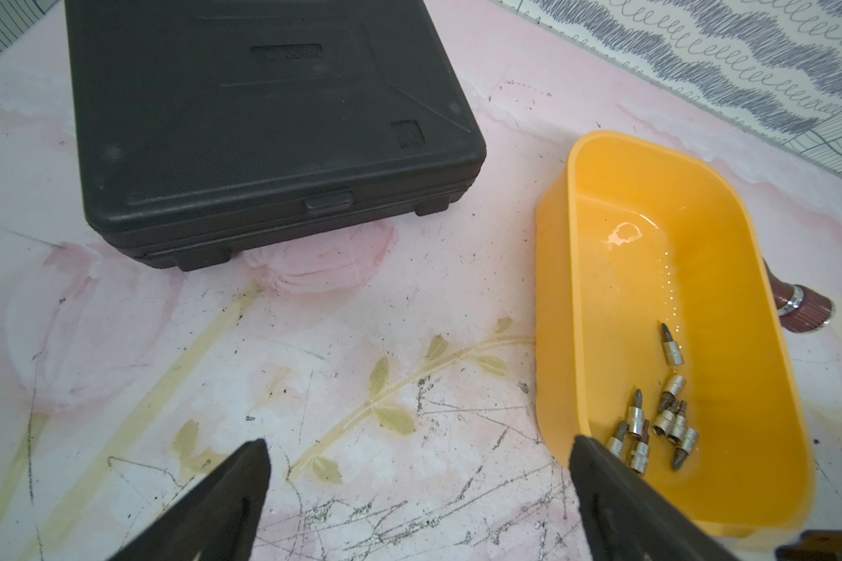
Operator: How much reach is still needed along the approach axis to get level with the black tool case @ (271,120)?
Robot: 14.2 centimeters.
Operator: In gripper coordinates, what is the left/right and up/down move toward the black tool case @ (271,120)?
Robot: Left by 8.6 centimeters, then up by 8.0 centimeters.
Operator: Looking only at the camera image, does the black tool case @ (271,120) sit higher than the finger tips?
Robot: Yes.
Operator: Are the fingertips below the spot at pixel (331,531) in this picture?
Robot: No.
